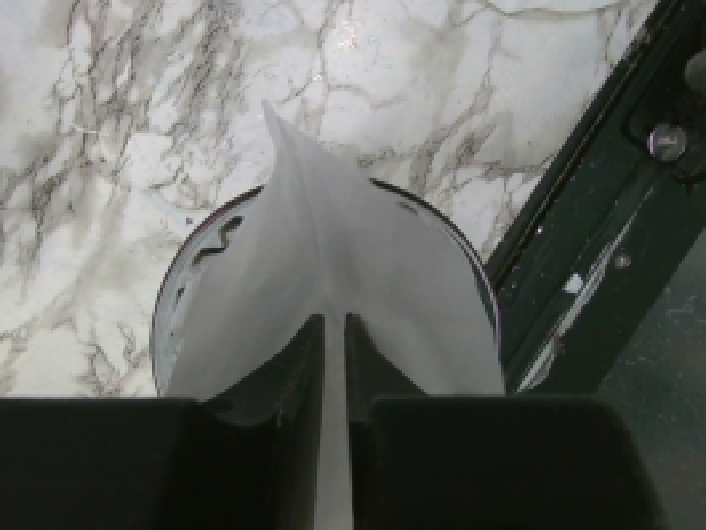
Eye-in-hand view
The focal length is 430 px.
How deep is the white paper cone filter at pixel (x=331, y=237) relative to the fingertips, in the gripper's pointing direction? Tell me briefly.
Around 2.5 cm forward.
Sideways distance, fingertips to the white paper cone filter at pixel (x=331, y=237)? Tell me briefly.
It comes to 0.2 cm left.
